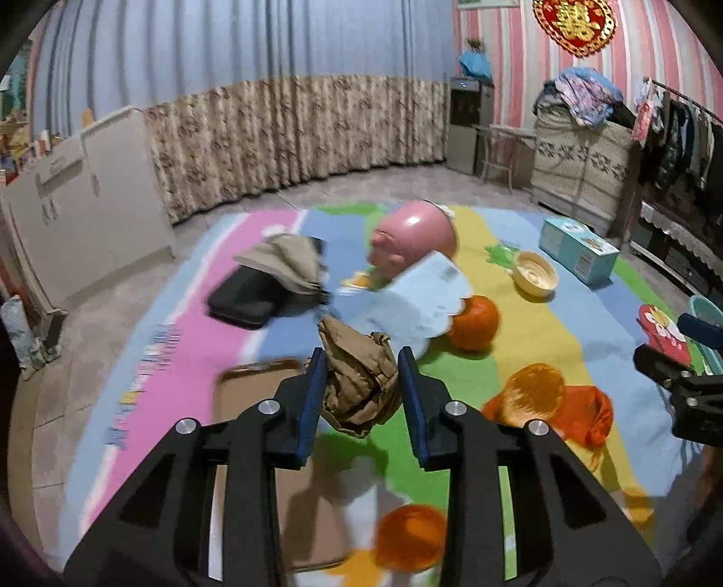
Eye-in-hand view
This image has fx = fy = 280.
I'd like the distance from the camera to the brown phone case @ <258, 384>.
Around 18.9 centimetres
Estimate the true distance between point <582, 361> and point <371, 281>.
Around 22.9 centimetres
Now find how far the crumpled brown paper ball @ <357, 375> is from the orange plastic wrapper @ <551, 402>.
Around 13.2 centimetres
How much is the distance from the colourful mat @ <533, 334> to point <410, 163>?
Around 281.5 centimetres
